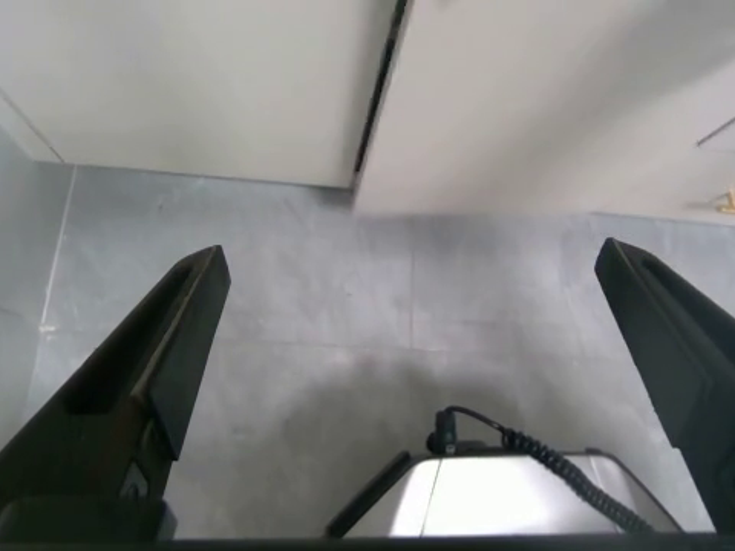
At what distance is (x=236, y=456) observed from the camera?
71.6 cm

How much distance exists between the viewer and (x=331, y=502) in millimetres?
715

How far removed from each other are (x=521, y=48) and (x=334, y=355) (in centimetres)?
50.4

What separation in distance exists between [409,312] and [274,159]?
326mm

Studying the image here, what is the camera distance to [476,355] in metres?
0.805

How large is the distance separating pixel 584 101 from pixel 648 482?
633mm

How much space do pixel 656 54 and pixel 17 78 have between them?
2.058 ft

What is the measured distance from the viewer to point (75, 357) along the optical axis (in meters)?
0.724

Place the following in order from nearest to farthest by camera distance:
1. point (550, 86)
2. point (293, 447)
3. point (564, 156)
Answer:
1. point (550, 86)
2. point (564, 156)
3. point (293, 447)

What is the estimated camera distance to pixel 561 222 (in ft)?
2.950

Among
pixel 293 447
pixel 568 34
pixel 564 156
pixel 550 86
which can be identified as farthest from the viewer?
pixel 293 447

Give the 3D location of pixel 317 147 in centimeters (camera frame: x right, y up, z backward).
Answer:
(-6.1, 16.0, -62.5)

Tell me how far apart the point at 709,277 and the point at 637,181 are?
0.380 meters

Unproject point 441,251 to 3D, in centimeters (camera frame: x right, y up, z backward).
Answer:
(12.9, 4.0, -85.0)

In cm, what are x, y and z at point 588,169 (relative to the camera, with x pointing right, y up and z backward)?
(29.9, 14.3, -65.9)

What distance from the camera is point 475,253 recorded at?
33.74 inches

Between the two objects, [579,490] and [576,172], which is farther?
[576,172]

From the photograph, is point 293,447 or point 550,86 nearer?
point 550,86

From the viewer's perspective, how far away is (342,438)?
742 millimetres

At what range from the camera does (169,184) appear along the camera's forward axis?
0.812 m

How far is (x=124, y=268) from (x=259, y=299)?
21.1 cm

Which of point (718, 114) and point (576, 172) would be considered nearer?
point (718, 114)

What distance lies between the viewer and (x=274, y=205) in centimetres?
82.9
